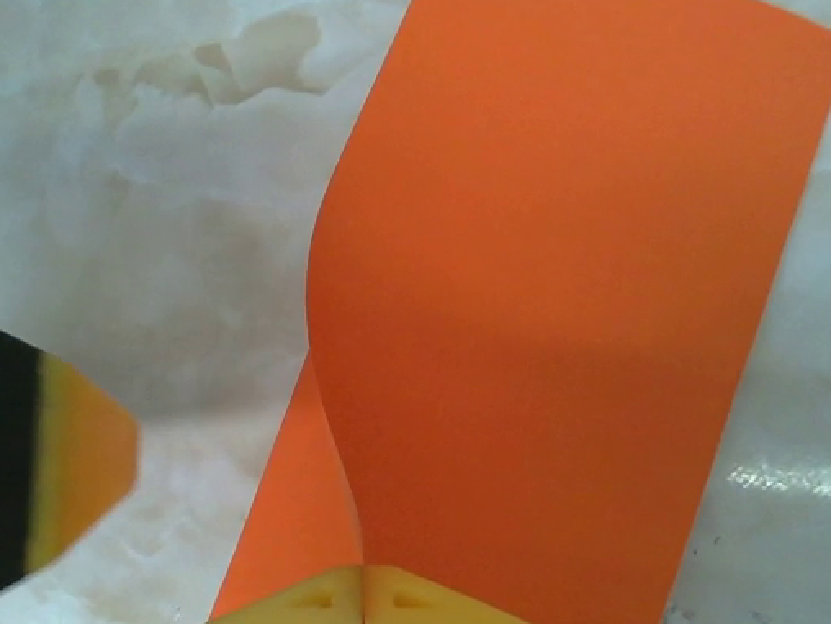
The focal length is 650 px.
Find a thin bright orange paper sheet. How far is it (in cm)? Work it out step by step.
Position in the image: (565, 194)
Opposite edges: (313, 245), (735, 386)
Size in pixels = sqrt((735 - 313)^2 + (386 - 245)^2) = 445 px
Real size ≈ 10.6 cm
Depth = focal length * real size / size in pixels = 650 * 10.6 / 445 = 15.5 cm
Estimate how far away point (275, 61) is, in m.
0.184
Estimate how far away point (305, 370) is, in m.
0.168
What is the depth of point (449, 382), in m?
0.156
